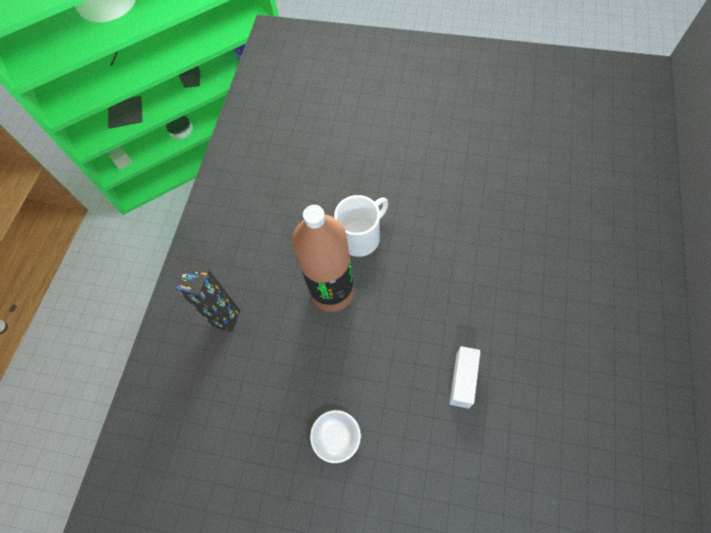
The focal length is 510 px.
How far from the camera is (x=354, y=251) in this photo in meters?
1.044

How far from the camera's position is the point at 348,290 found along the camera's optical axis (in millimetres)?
967

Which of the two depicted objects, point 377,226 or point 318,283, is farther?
point 377,226

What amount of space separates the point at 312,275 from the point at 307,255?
0.067m

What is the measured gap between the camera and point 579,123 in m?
1.172

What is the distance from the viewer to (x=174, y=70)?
1515 millimetres

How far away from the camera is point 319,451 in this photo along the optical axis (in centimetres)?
89.6

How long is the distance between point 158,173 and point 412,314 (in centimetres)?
132.8

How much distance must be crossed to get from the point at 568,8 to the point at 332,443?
2.134 metres

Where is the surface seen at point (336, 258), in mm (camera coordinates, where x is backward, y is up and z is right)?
(-810, 12, -30)

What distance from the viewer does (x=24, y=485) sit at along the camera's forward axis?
151.4 cm

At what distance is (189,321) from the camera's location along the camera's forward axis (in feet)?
3.351

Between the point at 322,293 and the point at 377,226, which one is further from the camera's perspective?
the point at 377,226

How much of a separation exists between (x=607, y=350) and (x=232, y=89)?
3.344 feet

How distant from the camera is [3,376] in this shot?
5.416 ft

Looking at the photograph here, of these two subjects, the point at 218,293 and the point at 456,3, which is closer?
the point at 218,293

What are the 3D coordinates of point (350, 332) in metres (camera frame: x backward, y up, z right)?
(-0.996, -0.128, -0.009)
